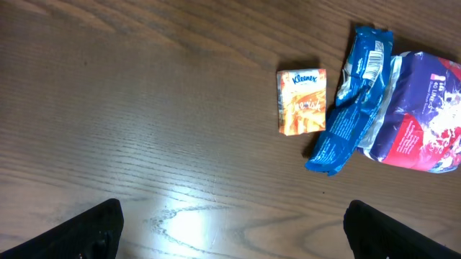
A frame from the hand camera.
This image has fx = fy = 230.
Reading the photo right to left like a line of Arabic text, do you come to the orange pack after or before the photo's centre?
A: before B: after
A: before
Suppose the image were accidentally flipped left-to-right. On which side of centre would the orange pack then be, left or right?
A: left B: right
A: left
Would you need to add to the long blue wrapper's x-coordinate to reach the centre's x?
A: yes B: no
B: no
